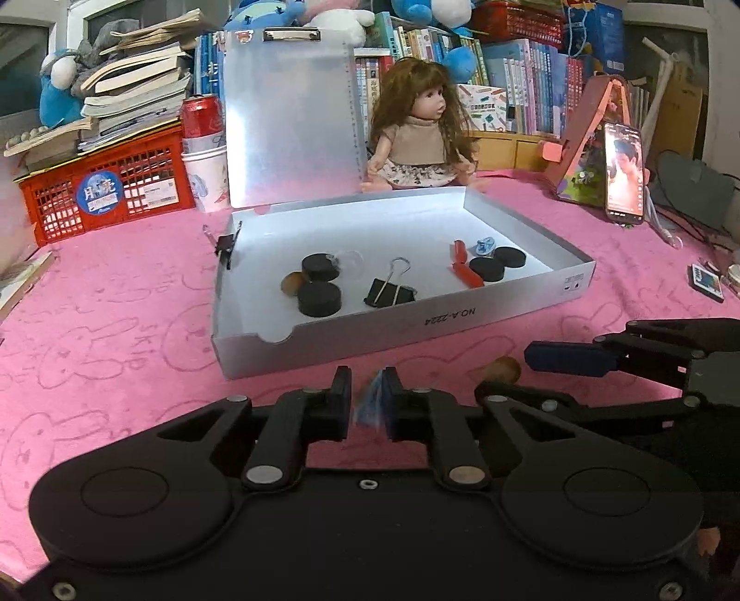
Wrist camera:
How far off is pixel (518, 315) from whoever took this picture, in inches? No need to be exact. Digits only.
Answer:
10
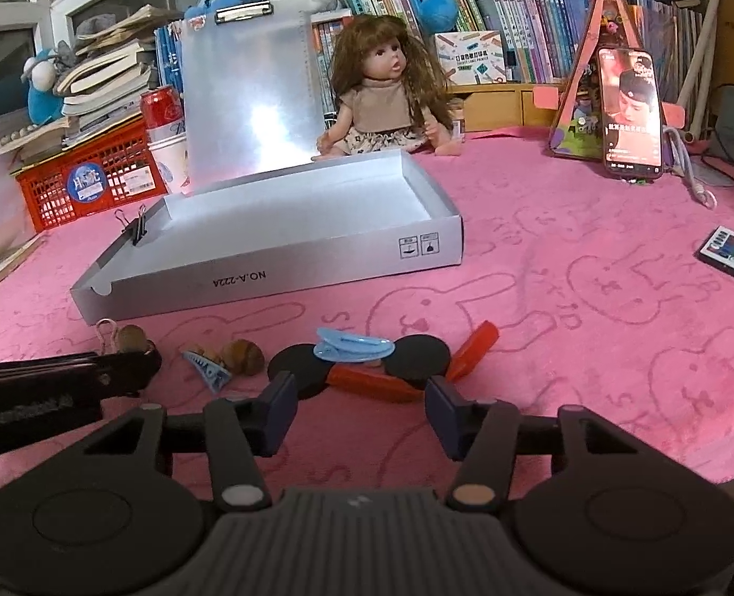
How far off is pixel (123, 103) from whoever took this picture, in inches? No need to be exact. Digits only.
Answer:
21
